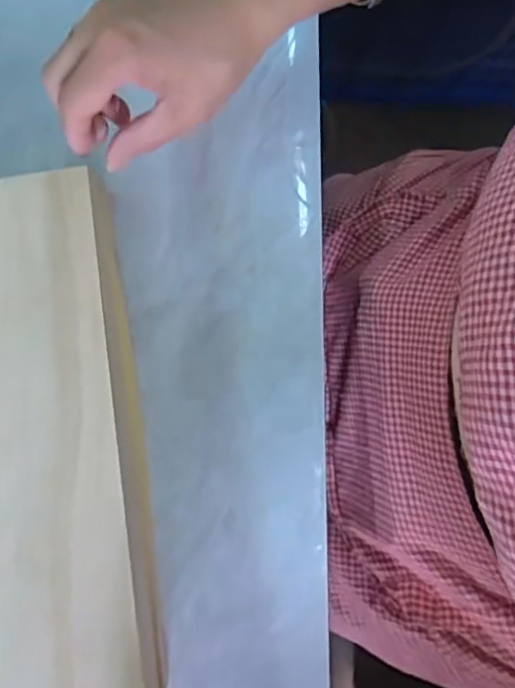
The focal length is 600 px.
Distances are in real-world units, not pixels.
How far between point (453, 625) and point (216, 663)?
14.3 cm

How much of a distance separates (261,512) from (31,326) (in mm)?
174

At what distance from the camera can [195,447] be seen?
1.283 ft

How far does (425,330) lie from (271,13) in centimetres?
21.0

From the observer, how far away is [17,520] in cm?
33.0

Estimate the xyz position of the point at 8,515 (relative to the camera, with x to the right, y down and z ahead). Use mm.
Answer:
(-123, 76, 330)

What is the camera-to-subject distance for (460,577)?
39.4 cm

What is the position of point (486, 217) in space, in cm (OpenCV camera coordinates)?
(9.0, -5.2, 23.1)

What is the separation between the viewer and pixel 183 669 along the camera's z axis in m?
0.383

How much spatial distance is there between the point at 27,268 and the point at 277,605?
23.8cm

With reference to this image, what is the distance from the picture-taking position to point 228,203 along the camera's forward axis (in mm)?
390

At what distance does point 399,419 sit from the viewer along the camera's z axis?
0.397m

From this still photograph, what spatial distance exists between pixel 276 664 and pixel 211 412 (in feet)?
0.446

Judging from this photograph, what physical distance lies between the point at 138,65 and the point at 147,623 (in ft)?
0.896

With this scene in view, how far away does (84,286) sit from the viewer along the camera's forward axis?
0.334 metres

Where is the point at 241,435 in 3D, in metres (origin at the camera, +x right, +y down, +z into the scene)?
(-0.010, 0.048, 0.393)

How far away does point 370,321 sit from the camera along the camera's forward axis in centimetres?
40.6

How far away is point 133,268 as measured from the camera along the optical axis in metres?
0.382
